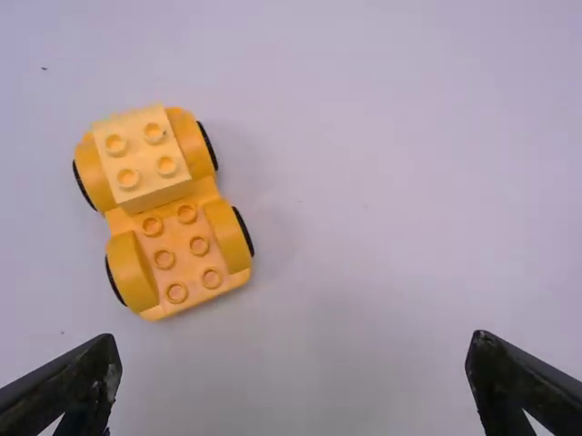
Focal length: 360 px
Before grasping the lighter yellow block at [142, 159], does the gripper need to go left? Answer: yes
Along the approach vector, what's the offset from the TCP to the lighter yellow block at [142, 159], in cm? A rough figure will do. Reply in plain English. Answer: The approach depth from the fingertips to the lighter yellow block at [142, 159] is about 7 cm.
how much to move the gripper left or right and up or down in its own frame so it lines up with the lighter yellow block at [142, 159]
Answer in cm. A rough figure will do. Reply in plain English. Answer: The sideways and vertical offset from the gripper's axis to the lighter yellow block at [142, 159] is 6 cm left and 3 cm up.
